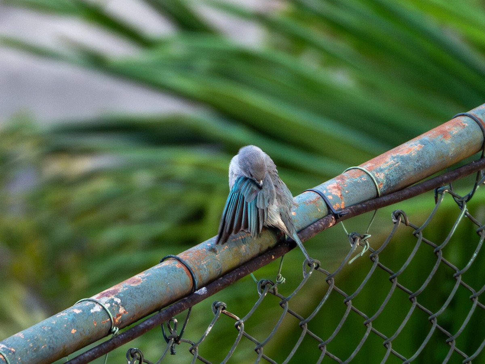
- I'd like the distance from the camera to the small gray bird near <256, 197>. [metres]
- I'd estimate 0.793 metres.
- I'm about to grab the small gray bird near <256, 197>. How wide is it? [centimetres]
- Approximately 5.9 centimetres.
